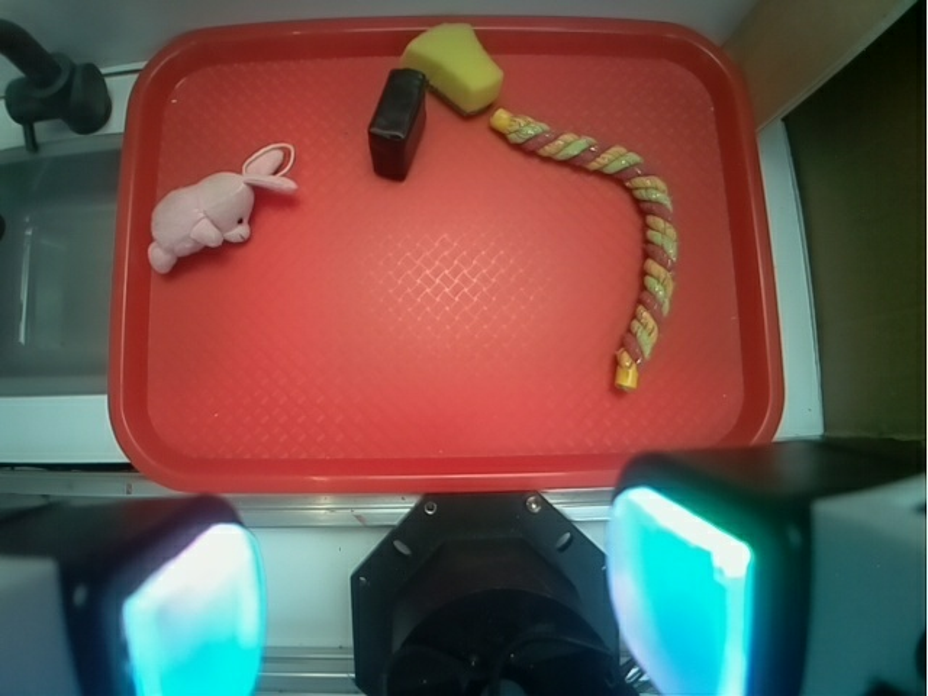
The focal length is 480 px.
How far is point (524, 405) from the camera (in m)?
0.288
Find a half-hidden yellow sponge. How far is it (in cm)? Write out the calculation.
Location: (454, 65)
Edges: (419, 35), (499, 93)
Span in pixels = √((499 - 419)² + (93 - 35)²) = 99 px
Physical span ≈ 5.9 cm
Depth = focal length × physical span / span in pixels = 480 × 5.9 / 99 = 28.6 cm
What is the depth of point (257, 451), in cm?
28.2
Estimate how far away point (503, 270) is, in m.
0.295
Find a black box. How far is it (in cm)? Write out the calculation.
Location: (399, 125)
Edges: (378, 176), (417, 71)
Span in pixels = √((417 - 378)² + (176 - 71)²) = 112 px
Physical span ≈ 6.3 cm
Depth = focal length × physical span / span in pixels = 480 × 6.3 / 112 = 27.0 cm
